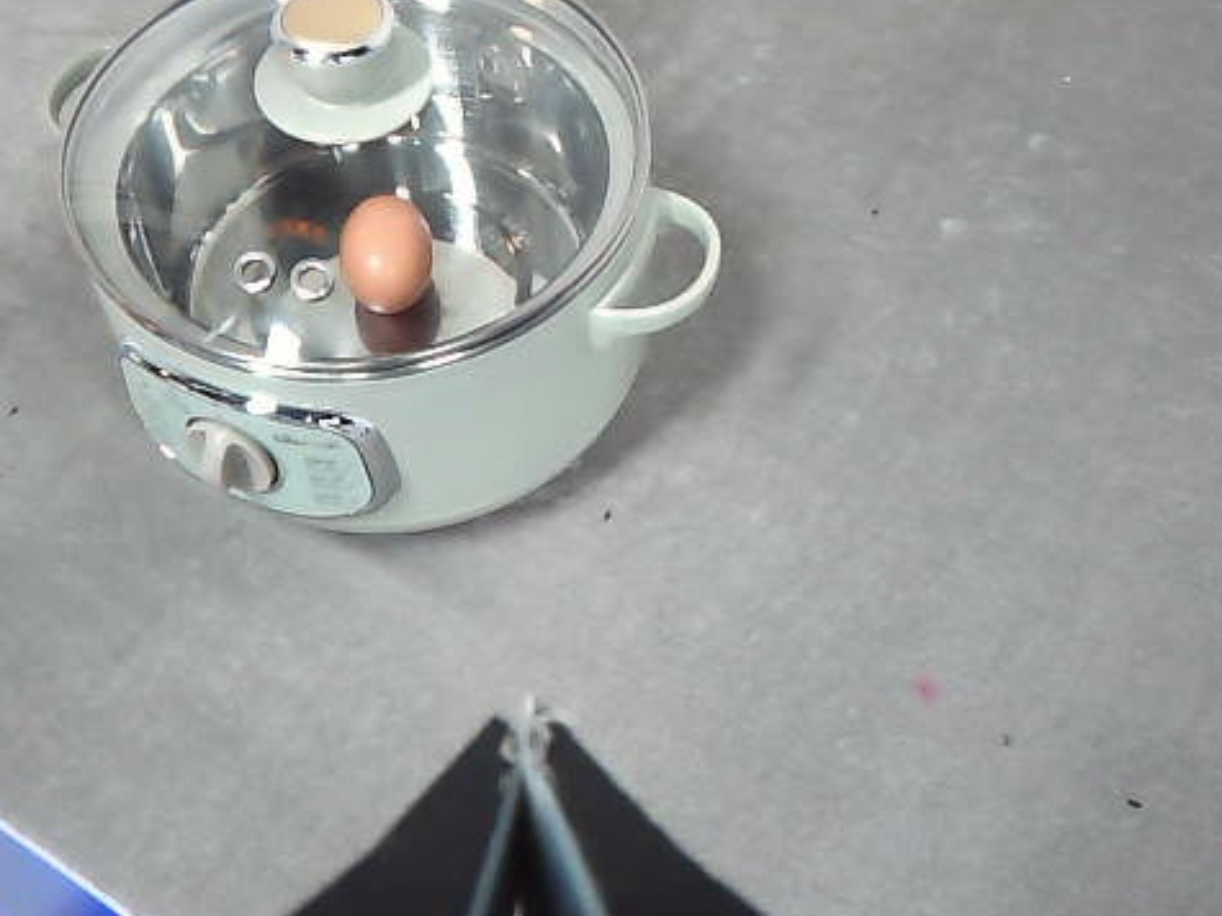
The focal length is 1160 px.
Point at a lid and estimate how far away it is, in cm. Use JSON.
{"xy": [492, 122], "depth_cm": 52.9}
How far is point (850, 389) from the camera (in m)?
0.57
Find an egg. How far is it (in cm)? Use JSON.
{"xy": [389, 253], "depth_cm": 49.9}
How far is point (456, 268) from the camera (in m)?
0.57
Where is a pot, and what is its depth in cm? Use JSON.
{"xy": [466, 433], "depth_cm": 45.7}
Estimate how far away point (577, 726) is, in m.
0.49
